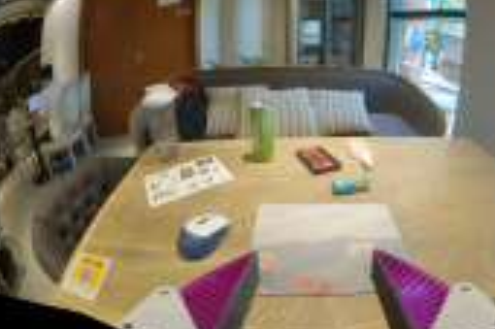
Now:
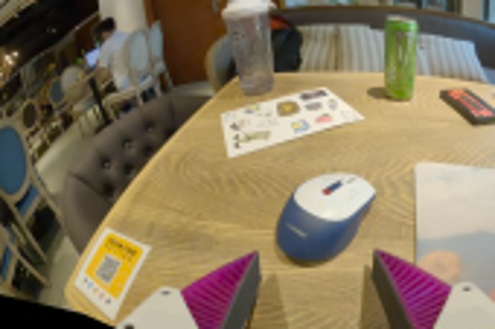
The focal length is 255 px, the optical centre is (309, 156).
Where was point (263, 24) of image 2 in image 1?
[170, 110]
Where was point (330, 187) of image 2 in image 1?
[202, 220]
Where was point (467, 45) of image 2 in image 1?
[356, 95]
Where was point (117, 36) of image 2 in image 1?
[54, 85]
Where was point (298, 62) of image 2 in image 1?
[204, 124]
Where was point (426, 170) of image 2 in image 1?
[266, 209]
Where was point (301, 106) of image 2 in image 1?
[195, 171]
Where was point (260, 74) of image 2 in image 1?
[169, 145]
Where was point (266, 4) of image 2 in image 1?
[173, 95]
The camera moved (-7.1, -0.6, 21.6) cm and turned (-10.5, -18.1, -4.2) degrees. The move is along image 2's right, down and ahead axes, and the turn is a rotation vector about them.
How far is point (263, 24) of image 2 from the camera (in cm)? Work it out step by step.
In image 1: (170, 110)
Lens distortion: too large to triangulate
Depth by eye ≈ 44.1 cm
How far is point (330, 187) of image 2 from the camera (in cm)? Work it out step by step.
In image 1: (202, 220)
Lens distortion: too large to triangulate
Depth by eye ≈ 23.3 cm
